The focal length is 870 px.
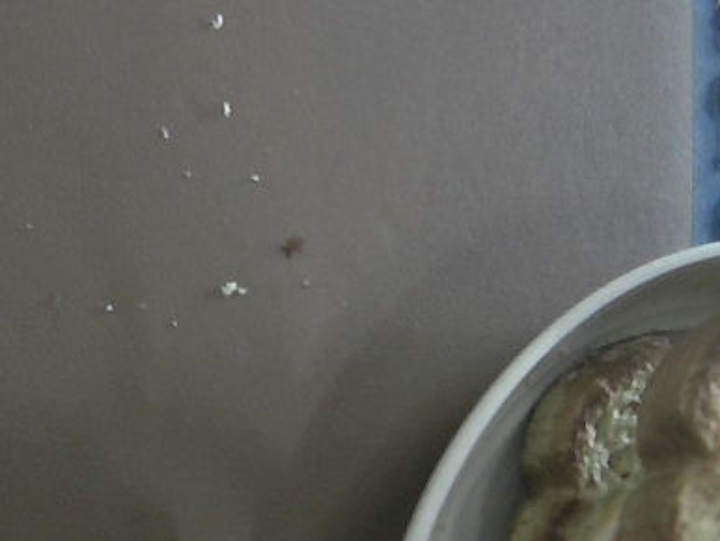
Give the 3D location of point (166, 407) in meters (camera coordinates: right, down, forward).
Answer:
(-0.038, 0.027, 0.172)

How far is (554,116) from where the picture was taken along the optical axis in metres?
0.209

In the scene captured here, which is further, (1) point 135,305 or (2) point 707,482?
(1) point 135,305

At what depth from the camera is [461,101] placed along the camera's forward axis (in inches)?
7.89

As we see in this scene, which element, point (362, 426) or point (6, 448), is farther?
point (362, 426)

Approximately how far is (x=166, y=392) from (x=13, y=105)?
2.52 inches

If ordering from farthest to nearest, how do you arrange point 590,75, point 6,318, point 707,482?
point 590,75, point 6,318, point 707,482

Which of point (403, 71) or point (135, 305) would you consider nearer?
point (135, 305)

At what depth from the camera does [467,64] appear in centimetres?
20.2

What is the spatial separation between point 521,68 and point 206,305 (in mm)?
94

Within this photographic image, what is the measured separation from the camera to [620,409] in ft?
0.553

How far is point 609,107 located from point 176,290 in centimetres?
11.5

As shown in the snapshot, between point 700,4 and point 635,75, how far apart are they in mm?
29

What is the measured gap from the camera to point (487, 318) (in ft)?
0.652

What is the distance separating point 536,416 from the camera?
0.577 ft

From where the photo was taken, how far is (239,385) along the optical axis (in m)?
0.177

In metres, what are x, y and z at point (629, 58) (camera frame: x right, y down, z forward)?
(0.067, -0.053, 0.218)

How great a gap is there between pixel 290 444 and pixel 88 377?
0.142 ft

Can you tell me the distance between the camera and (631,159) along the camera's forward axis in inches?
8.50

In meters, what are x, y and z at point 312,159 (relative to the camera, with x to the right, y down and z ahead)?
(-0.010, -0.024, 0.187)

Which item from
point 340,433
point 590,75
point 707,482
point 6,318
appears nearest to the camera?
point 707,482

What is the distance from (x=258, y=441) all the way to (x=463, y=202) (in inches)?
2.77

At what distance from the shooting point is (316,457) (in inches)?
7.16
